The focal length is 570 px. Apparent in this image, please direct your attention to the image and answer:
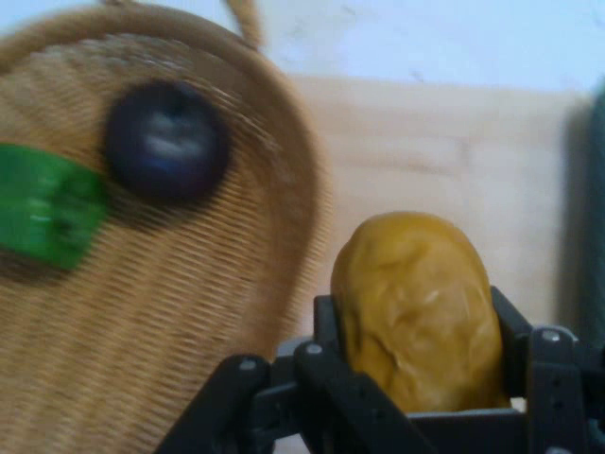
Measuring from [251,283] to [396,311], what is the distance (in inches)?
8.82

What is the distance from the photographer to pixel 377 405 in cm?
10.6

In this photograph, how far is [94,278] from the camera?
374 millimetres

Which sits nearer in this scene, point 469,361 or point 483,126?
point 469,361

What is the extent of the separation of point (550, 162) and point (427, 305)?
27.2 cm

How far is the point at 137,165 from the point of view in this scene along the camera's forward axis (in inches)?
13.20

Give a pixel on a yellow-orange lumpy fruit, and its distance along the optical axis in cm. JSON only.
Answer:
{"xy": [415, 306], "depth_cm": 14.9}

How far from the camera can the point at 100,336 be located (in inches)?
14.27

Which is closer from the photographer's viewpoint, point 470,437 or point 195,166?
point 470,437

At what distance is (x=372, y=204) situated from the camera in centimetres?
37.7

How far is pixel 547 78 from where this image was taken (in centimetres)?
39.8

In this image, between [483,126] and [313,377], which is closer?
[313,377]

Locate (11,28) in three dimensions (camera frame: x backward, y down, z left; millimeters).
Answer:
(-361, -124, 182)

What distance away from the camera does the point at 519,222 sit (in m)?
0.369

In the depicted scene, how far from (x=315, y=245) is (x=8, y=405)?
21.4cm

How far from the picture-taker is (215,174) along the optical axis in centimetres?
35.7

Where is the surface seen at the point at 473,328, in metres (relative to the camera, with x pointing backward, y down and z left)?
(-0.150, 0.027, -0.044)

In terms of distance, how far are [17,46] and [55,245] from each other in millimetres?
132
